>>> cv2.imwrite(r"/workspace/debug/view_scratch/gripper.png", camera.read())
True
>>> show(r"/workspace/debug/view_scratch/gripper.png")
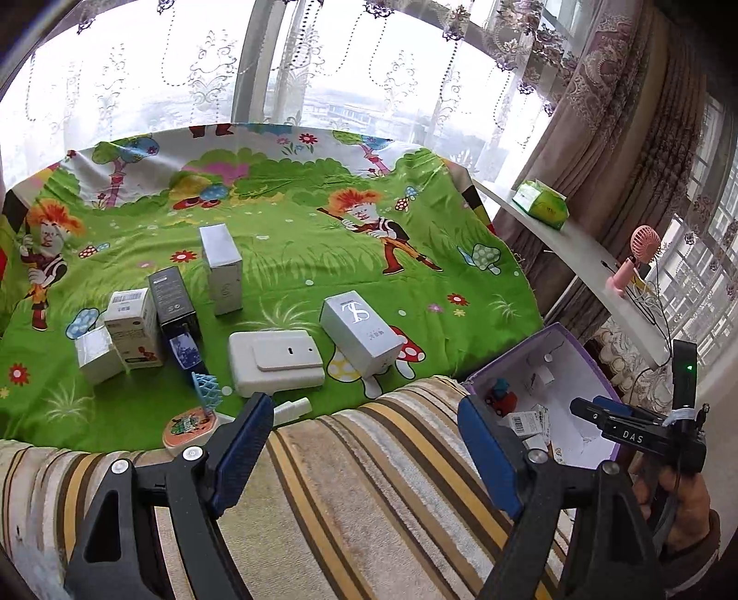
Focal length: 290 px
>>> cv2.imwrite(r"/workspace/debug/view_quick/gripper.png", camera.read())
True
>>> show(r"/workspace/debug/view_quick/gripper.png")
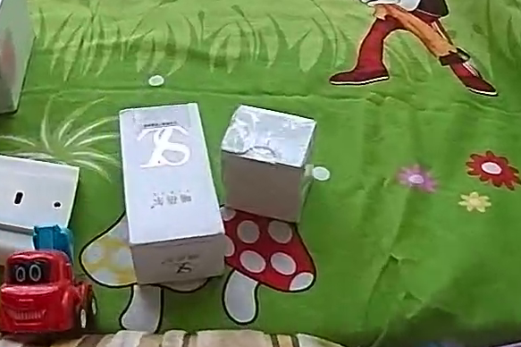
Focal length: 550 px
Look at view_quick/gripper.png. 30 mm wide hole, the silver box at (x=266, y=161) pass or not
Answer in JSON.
{"result": false}
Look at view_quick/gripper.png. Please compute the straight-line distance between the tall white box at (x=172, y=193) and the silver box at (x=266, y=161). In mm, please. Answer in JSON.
{"result_mm": 45}
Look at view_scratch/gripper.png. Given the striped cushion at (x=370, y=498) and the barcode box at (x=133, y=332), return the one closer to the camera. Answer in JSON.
{"result": "striped cushion"}
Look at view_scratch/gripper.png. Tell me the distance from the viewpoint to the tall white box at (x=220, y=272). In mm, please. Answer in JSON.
{"result_mm": 251}
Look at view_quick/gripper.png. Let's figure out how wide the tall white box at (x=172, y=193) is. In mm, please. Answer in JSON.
{"result_mm": 41}
